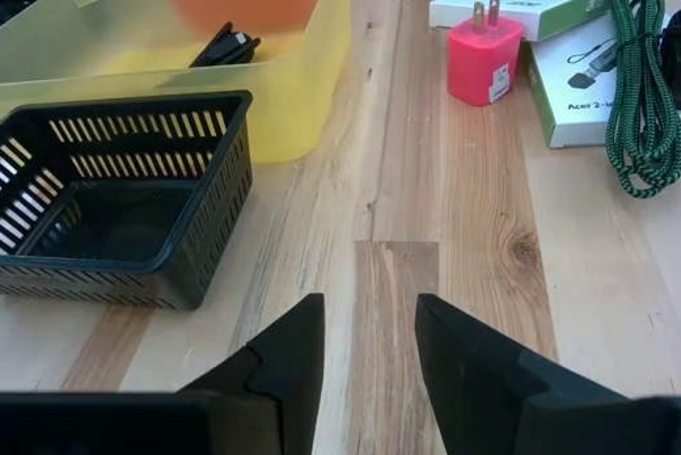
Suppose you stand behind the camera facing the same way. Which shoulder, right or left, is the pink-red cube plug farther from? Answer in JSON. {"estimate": "left"}
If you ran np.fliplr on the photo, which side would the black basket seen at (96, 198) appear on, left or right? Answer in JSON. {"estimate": "right"}
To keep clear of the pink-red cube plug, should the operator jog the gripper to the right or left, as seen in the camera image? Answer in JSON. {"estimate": "left"}
